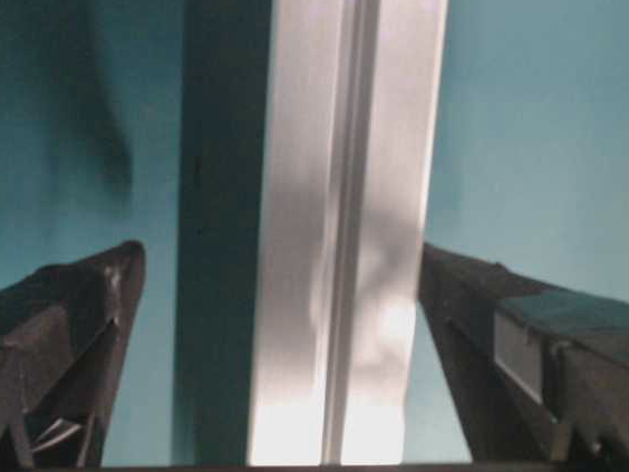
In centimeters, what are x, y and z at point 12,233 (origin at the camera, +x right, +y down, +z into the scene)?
(-8.0, -0.1, 18.7)

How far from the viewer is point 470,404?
13.6 centimetres

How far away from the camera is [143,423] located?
19.7cm

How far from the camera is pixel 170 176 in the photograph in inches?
7.32

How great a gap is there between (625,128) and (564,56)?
0.03 m

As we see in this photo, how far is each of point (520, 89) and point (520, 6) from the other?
0.02 meters

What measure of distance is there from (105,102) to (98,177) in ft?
0.07

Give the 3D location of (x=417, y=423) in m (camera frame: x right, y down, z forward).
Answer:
(0.028, 0.052, 0.197)

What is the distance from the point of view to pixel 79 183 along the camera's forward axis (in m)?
0.19

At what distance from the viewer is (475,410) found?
0.13 meters

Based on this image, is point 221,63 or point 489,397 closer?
point 489,397

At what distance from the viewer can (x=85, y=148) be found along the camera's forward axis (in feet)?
0.60

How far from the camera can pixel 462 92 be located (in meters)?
0.18

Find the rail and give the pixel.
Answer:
(344, 240)

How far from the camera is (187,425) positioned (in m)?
0.20

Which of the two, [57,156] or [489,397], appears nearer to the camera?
[489,397]
